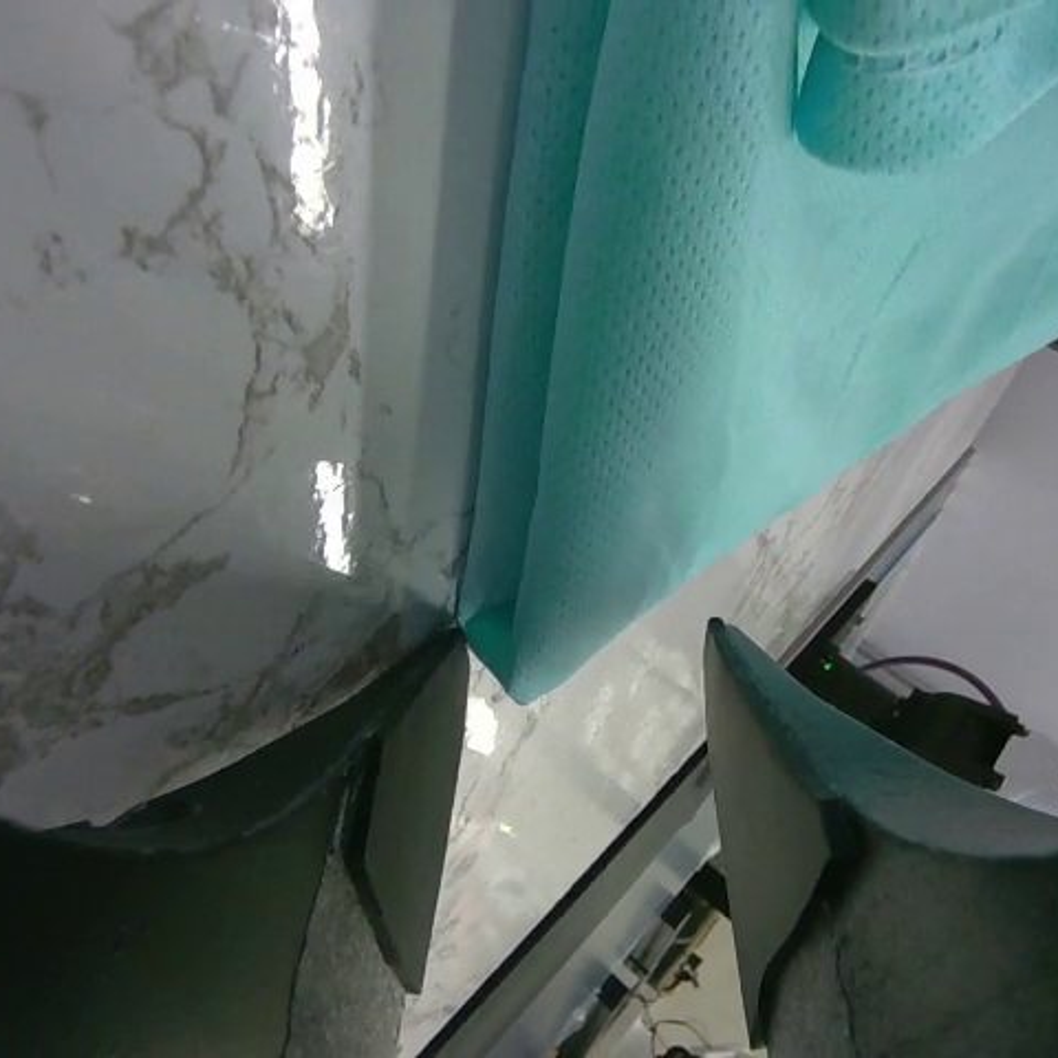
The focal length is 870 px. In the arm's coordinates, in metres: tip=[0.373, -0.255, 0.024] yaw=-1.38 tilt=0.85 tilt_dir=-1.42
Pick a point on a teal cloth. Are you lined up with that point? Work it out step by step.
Teal cloth: pixel (728, 276)
Going straight down, the gripper lands at: (505, 587)
Error right in the picture ≈ 0.012 m
Error up in the picture ≈ 0.074 m
Picture right, in the arm's axes = (cos(yaw), sin(yaw)) = (cos(-1.38), sin(-1.38)) = (0.190, -0.982)
Picture up, in the arm's axes = (-sin(yaw), cos(yaw)) = (0.982, 0.190)
Move = error right * picture right + error up * picture up = 0.012 * (0.190, -0.982) + 0.074 * (0.982, 0.190) = (0.075, 0.002) m
Goal = tip + move = (0.373, -0.255) + (0.075, 0.002) = (0.448, -0.253) m
Length of the move = sqrt(0.075^2 + 0.002^2) = 0.075 m
Lined up (within 0.02 m)? 0.075 >= 0.02, so no
